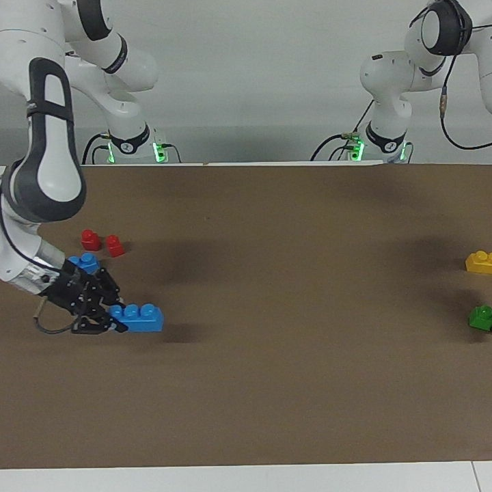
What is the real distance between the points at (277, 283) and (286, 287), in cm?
2.4
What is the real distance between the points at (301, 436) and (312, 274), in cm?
37.4
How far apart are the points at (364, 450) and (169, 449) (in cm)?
37.0
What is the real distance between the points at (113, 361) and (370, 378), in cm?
54.6
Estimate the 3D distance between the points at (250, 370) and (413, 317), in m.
0.39
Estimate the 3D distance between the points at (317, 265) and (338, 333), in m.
0.18
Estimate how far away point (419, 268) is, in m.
1.04
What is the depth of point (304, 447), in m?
0.80
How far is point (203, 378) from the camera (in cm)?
87.6
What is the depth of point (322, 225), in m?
1.12
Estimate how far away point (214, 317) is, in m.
0.96
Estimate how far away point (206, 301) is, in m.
0.98
